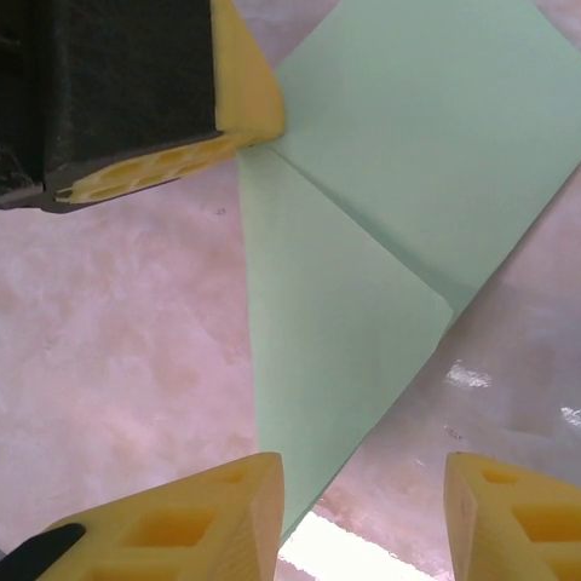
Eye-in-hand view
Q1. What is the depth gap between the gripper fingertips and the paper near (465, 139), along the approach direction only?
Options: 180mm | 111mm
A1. 111mm

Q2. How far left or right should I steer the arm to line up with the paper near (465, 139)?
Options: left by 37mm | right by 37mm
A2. right by 37mm

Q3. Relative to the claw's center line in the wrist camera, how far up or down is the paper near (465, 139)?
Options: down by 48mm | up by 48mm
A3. up by 48mm

